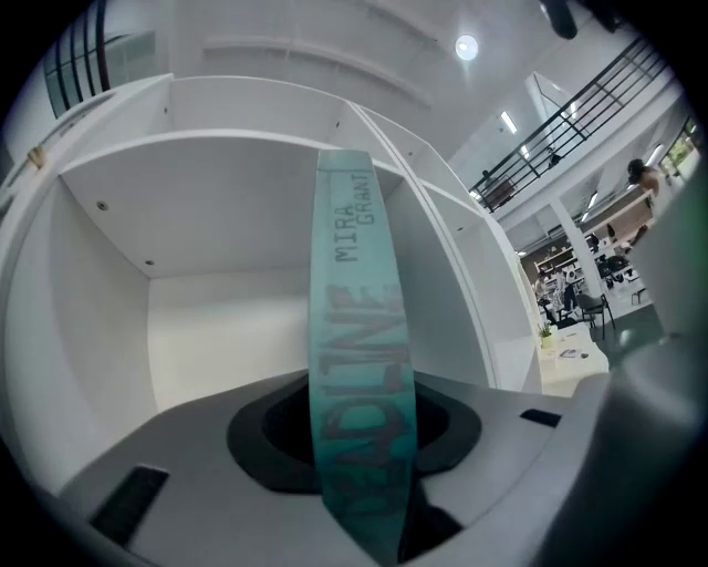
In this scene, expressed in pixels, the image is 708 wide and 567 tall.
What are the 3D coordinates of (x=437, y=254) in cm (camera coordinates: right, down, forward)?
(8.8, -3.2, 16.3)

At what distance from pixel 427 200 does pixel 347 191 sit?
0.14 meters

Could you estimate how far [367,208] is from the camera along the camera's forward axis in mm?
89

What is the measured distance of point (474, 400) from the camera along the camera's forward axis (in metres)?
0.04

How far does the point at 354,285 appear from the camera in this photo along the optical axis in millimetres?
71

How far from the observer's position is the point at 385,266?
0.07m

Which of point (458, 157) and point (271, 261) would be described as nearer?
point (271, 261)

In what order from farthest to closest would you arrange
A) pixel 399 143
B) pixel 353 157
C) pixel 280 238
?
pixel 399 143, pixel 280 238, pixel 353 157

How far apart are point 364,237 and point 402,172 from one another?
0.17 m

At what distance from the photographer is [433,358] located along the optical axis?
0.565 ft

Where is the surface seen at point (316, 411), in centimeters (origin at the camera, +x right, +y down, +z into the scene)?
(-1.4, 4.8, 5.3)

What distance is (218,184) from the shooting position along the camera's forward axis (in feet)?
0.42

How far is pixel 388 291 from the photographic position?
0.07 meters

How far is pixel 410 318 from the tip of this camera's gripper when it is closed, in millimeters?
108

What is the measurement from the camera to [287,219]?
8.33 inches

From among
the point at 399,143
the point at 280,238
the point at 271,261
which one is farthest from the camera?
the point at 399,143

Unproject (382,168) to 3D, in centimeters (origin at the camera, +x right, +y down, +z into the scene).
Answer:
(3.4, -13.7, 17.3)

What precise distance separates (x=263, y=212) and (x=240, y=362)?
0.24 m

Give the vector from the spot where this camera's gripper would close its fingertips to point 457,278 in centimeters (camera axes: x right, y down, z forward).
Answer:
(9.4, -5.9, 3.8)

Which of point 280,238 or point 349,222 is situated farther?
point 280,238

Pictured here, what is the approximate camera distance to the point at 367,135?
0.23 meters

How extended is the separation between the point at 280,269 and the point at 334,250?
28.5 centimetres

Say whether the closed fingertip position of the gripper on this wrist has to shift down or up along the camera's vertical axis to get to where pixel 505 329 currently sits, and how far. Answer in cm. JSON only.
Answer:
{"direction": "down", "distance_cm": 5.2}

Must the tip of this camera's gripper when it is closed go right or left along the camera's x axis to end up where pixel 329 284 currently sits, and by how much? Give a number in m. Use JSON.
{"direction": "left", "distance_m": 0.018}

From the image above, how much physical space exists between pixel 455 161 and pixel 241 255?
5.29 m

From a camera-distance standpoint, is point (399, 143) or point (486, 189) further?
point (486, 189)

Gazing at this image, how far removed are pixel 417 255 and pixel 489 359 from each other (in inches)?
5.37
